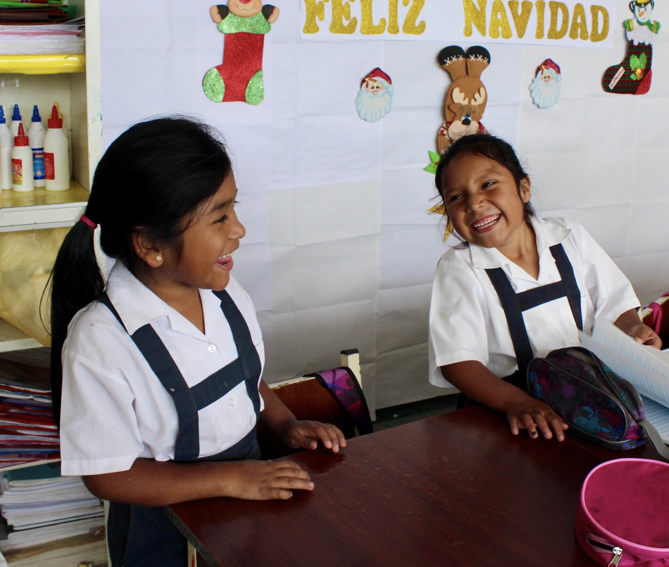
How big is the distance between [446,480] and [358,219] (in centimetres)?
146

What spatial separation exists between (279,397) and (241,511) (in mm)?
460

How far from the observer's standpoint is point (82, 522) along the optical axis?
196 centimetres

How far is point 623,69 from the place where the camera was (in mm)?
2832

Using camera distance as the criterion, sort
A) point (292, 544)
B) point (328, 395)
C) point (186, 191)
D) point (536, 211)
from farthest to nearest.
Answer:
point (536, 211), point (328, 395), point (186, 191), point (292, 544)

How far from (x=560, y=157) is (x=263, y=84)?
129cm

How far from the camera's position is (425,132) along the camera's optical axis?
2.49 meters

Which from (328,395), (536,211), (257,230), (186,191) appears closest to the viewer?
(186,191)

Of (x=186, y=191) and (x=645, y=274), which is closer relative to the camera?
(x=186, y=191)

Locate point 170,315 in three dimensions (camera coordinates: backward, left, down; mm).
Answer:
(-1197, 276, 54)

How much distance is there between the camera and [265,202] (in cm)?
226

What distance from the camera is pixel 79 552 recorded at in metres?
1.92

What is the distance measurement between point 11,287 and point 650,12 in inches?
101

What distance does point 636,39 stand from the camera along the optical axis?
283 cm

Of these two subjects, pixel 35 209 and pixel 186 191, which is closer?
pixel 186 191

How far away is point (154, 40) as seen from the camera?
195 cm

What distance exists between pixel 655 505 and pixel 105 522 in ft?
4.33

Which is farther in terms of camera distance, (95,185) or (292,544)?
(95,185)

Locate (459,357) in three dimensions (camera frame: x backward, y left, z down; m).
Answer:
(-1.43, -0.25, 0.15)

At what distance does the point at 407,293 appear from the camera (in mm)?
2646

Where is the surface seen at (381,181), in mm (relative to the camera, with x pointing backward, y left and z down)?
(-2451, -162, -349)

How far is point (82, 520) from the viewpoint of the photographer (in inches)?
77.0

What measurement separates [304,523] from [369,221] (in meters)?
1.60
